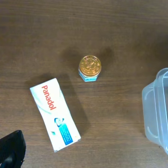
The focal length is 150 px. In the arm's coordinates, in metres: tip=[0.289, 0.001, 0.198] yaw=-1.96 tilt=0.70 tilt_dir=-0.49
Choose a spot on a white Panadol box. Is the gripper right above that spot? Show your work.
White Panadol box: at (54, 114)
Spot straight below the gripper: (89, 126)
Error right in the image ≈ -0.062 m
Error up in the image ≈ 0.021 m
Image right, in the arm's axes = (cos(yaw), sin(yaw)) = (cos(-1.96), sin(-1.96)) = (-0.379, -0.925)
Image up, in the arm's axes = (-sin(yaw), cos(yaw)) = (0.925, -0.379)
Move = error right × image right + error up × image up = -0.062 × (-0.379, -0.925) + 0.021 × (0.925, -0.379) = (0.043, 0.049) m
Goal = tip + move = (0.289, 0.001) + (0.043, 0.049) = (0.332, 0.050) m
Distance to move = √(0.043² + 0.049²) = 0.065 m
Lined up (within 0.02 m)? 0.065 ≥ 0.02, so no
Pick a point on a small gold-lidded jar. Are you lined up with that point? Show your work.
Small gold-lidded jar: at (90, 67)
Spot straight below the gripper: (89, 126)
Error right in the image ≈ -0.003 m
Error up in the image ≈ 0.104 m
Image right, in the arm's axes = (cos(yaw), sin(yaw)) = (cos(-1.96), sin(-1.96)) = (-0.379, -0.925)
Image up, in the arm's axes = (-sin(yaw), cos(yaw)) = (0.925, -0.379)
Move = error right × image right + error up × image up = -0.003 × (-0.379, -0.925) + 0.104 × (0.925, -0.379) = (0.097, -0.037) m
Goal = tip + move = (0.289, 0.001) + (0.097, -0.037) = (0.386, -0.036) m
Distance to move = √(0.097² + (-0.037)²) = 0.104 m
Lined up (within 0.02 m)? 0.104 ≥ 0.02, so no
